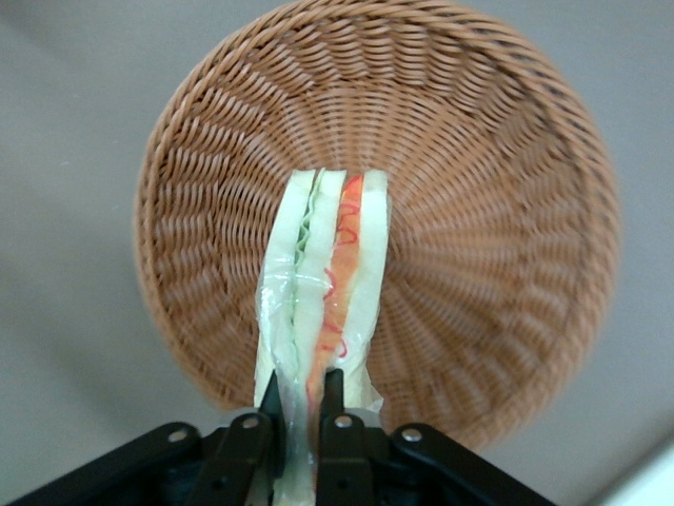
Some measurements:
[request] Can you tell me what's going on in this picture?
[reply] A black gripper is holding a sandwich in clear wrapping over a round, brown woven basket on a plain grey surface.
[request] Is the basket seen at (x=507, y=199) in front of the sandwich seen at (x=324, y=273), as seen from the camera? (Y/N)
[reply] N
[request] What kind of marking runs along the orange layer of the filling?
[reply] It has a squiggly red line running along it.
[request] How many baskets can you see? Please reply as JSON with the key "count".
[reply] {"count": 1}
